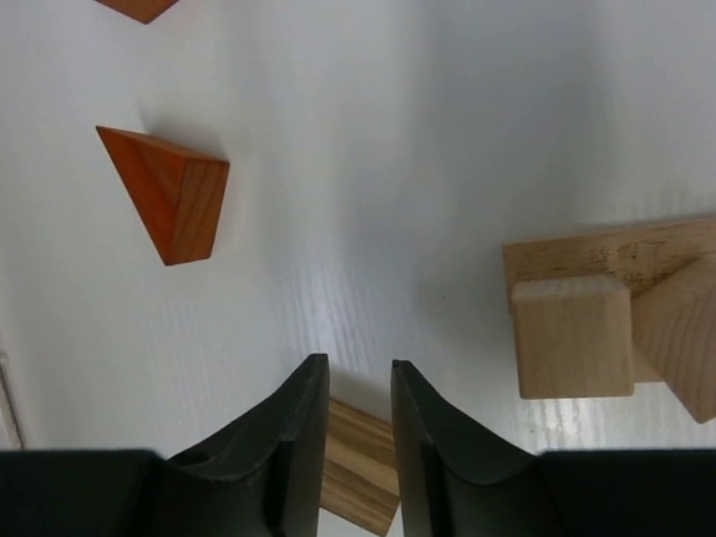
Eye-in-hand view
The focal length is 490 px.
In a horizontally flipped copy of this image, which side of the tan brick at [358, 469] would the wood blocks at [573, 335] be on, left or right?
left

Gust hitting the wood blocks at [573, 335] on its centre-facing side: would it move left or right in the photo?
right

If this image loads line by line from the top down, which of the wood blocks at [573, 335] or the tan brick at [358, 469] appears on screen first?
the wood blocks

